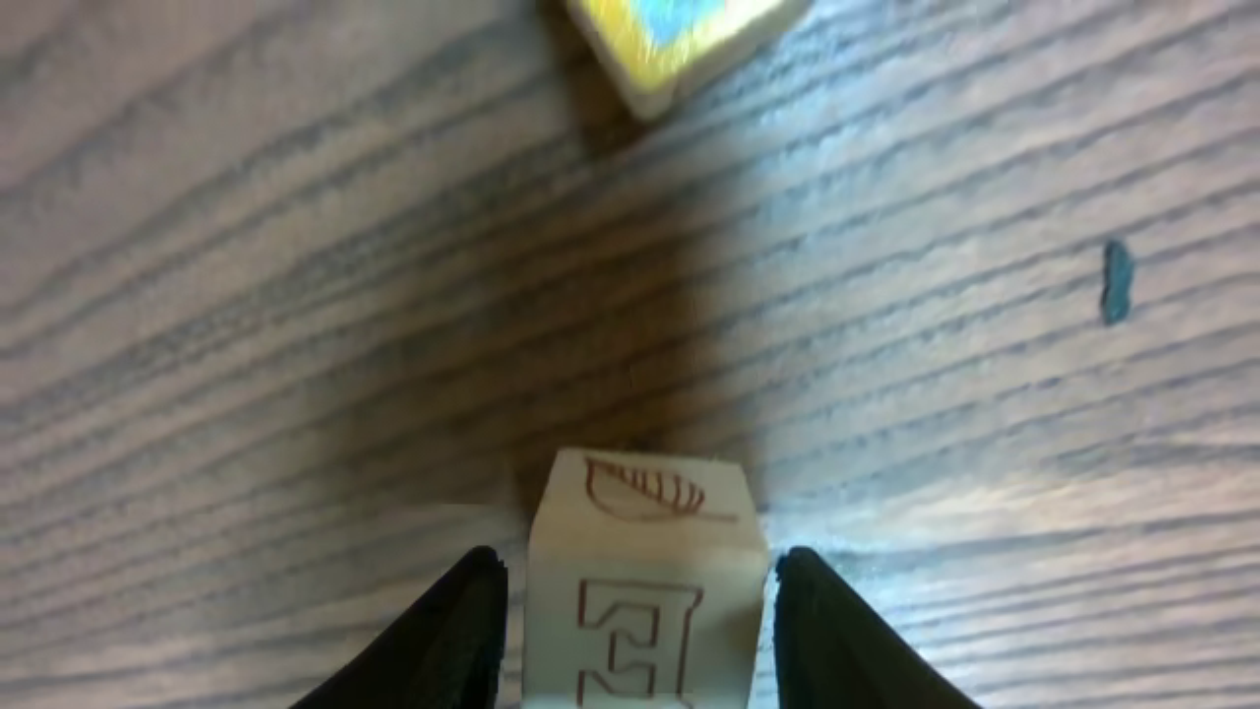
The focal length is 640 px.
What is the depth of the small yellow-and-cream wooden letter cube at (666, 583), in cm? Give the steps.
Real span ≈ 3.0 cm
Edge pixels: (527, 577), (763, 588)
Span in pixels = √((763 - 527)² + (588 - 577)²) = 236 px
Depth = focal length × real span / span in pixels = 640 × 3.0 / 236 = 8.1 cm
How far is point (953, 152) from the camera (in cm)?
9.4
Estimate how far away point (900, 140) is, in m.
0.094
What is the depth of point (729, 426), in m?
0.106
